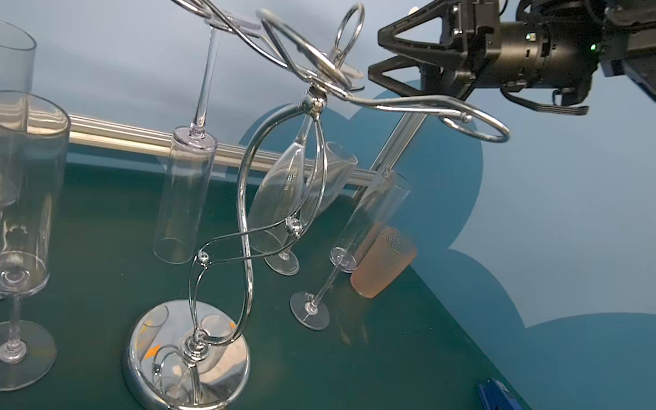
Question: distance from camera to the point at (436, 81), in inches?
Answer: 15.5 inches or so.

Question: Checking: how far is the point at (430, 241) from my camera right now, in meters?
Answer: Its depth is about 0.919 meters.

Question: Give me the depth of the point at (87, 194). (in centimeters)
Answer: The depth is 50.1 centimeters.

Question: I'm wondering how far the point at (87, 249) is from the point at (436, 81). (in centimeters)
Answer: About 44.5 centimeters.

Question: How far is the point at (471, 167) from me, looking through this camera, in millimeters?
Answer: About 865 millimeters from the camera.

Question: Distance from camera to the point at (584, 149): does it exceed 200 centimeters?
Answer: no

